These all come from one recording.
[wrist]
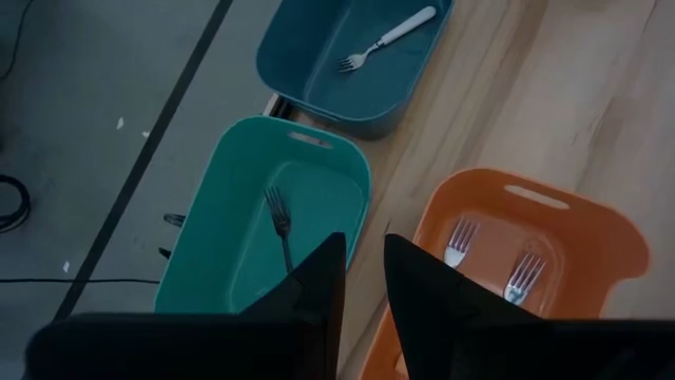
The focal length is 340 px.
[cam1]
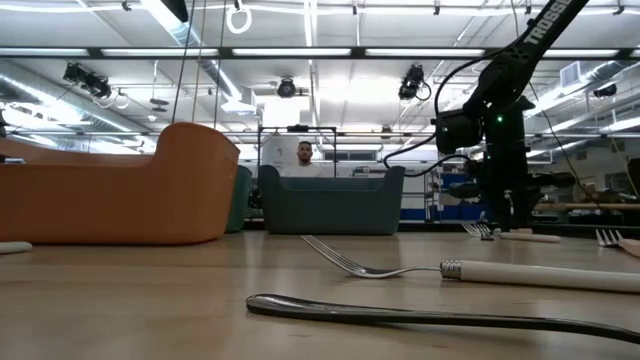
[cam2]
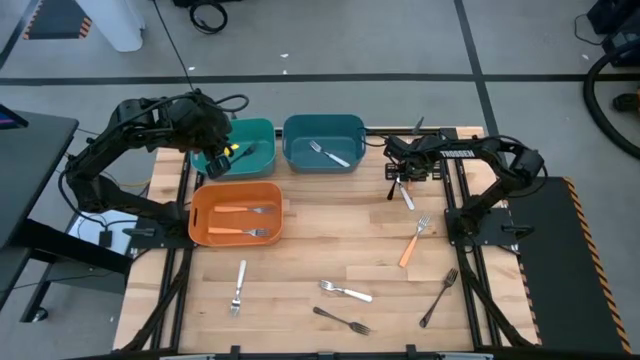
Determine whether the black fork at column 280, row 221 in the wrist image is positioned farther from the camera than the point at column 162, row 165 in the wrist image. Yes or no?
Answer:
no
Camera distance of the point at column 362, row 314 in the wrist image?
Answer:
Somewhere near 0.434 metres.
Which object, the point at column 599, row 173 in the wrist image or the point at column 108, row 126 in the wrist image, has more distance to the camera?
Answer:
The point at column 108, row 126 in the wrist image is further.
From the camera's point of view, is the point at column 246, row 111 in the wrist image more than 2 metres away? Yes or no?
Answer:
no
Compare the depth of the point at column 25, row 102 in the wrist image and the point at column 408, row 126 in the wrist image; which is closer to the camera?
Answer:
It looks like the point at column 408, row 126 in the wrist image is nearer.
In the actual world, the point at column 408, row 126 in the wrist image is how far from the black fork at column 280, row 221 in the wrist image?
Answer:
It comes to 0.221 metres.
